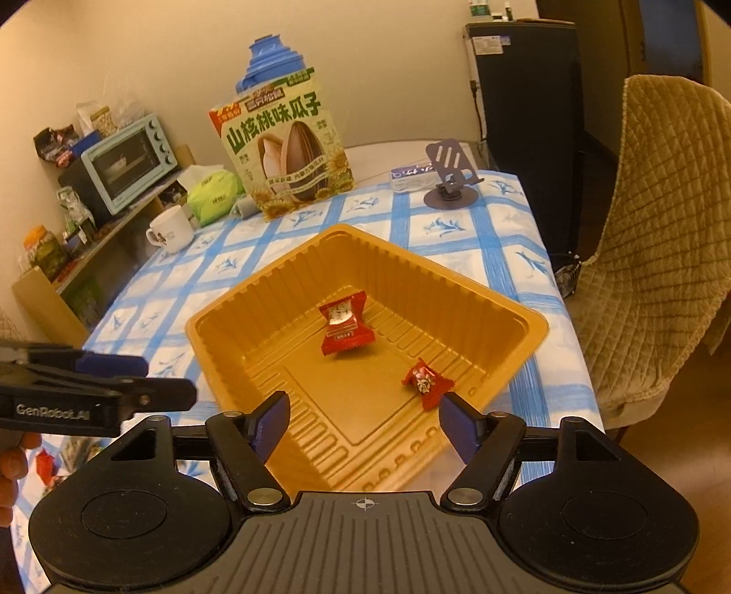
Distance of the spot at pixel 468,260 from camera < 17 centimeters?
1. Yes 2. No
2.
